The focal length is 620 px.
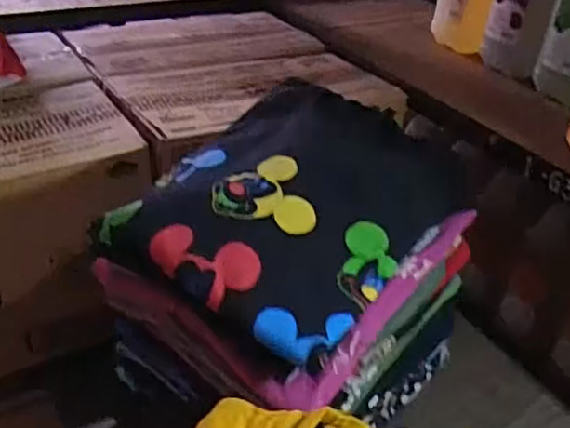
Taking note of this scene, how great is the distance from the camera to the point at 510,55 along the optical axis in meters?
1.008

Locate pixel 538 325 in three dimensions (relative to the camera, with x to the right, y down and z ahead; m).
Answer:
(0.451, 0.197, 1.091)

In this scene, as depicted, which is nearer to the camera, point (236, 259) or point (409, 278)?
point (236, 259)

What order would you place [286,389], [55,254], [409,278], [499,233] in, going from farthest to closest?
[499,233], [55,254], [409,278], [286,389]

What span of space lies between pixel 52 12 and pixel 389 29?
0.621 meters

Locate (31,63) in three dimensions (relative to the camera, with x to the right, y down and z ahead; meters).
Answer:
(-0.366, -0.217, 0.917)

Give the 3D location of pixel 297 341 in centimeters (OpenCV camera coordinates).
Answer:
(0.9, 9.7, 47.4)

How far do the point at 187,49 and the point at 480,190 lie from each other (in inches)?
22.49

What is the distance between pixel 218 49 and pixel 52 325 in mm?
498

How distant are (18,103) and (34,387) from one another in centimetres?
37.2

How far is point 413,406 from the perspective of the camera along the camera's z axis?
2.631 ft

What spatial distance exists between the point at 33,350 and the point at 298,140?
17.94 inches

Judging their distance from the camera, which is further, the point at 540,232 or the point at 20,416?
the point at 540,232

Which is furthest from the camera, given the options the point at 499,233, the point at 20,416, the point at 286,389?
the point at 499,233

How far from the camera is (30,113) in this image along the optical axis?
0.798 meters

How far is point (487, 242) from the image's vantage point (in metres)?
1.138

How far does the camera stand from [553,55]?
0.946 m

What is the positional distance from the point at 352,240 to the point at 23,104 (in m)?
0.503

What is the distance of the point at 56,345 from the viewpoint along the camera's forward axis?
80.5cm

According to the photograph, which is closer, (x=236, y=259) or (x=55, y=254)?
(x=236, y=259)

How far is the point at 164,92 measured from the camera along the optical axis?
873 mm

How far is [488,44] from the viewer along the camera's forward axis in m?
1.037

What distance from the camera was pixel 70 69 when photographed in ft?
3.012
